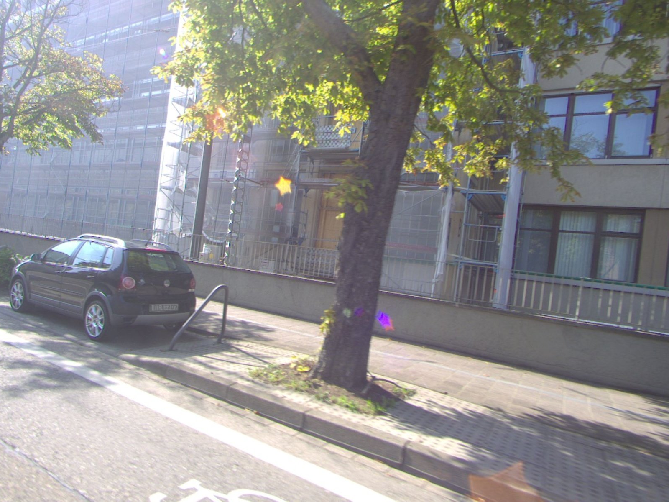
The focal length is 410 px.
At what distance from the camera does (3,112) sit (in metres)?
9.92

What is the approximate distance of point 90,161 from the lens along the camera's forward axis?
2771 cm

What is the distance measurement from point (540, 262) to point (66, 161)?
30.9 meters

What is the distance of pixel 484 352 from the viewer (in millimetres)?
7865

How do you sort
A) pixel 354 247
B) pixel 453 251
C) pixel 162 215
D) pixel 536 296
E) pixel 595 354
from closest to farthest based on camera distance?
pixel 354 247 < pixel 595 354 < pixel 453 251 < pixel 536 296 < pixel 162 215

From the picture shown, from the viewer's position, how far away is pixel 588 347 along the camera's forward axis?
711 cm

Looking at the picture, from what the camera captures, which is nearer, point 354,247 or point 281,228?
point 354,247

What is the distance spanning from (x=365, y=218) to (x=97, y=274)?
4.27 metres

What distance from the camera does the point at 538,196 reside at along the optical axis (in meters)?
15.9

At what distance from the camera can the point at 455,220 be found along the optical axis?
46.0 feet

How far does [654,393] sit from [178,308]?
25.3 feet

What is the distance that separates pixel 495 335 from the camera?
25.5 feet

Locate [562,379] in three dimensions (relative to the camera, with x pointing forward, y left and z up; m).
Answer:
(7.08, -3.84, -2.09)

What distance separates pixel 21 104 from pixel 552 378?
40.6 ft

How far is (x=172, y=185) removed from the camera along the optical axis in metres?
18.8

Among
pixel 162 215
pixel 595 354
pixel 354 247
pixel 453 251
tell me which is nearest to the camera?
pixel 354 247

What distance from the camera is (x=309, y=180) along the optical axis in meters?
15.5

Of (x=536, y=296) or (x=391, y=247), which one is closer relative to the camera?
(x=391, y=247)

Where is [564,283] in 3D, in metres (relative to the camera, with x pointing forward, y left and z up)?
(15.24, -8.28, -1.14)

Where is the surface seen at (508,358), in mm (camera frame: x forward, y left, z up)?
(7691, -3187, -1910)

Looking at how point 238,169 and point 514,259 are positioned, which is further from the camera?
point 238,169

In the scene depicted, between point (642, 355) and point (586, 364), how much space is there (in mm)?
790

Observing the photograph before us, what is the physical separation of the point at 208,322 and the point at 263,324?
114cm
